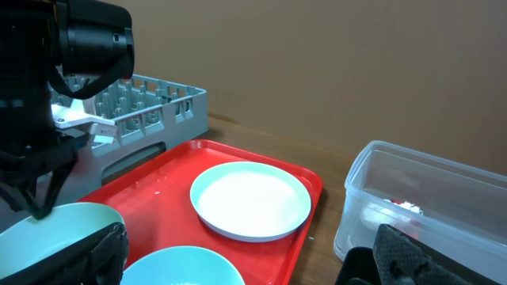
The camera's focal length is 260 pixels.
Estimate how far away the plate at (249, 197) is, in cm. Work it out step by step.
Actual size ≈ 18.0 cm
Opposite edges: (191, 201), (310, 201)
Size in the image = 310 - 191 = 119 px
Depth = focal length × actual size / size in the image = 260 × 18.0 / 119 = 39.3 cm
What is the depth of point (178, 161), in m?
0.50
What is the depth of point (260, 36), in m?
0.60
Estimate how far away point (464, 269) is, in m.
0.06
